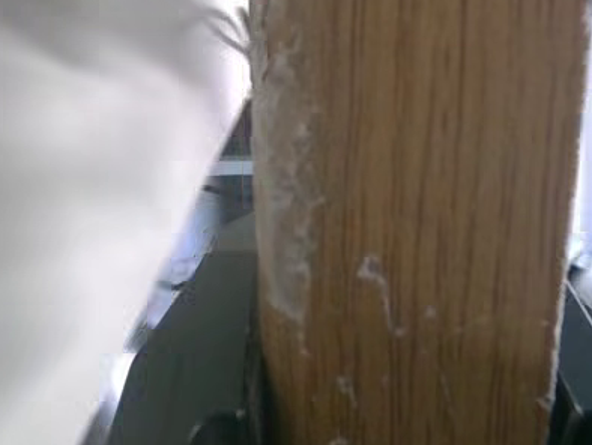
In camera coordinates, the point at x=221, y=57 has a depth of 26.8 centimetres.
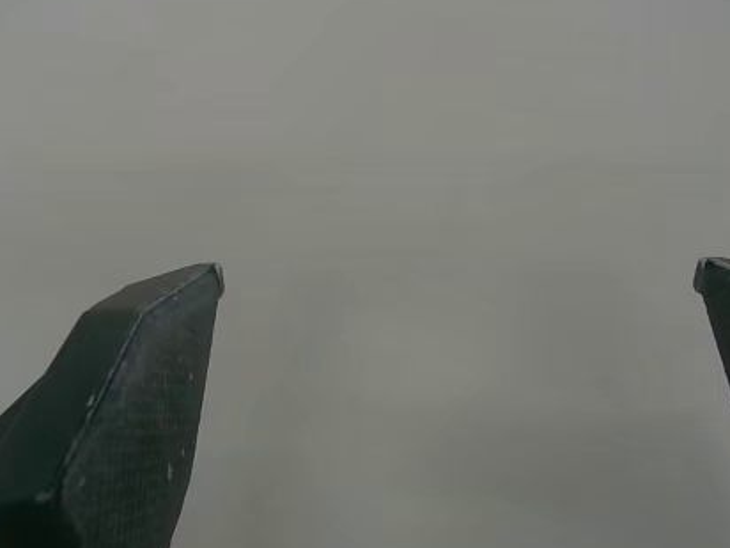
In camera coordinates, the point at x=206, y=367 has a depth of 9.4 centimetres.
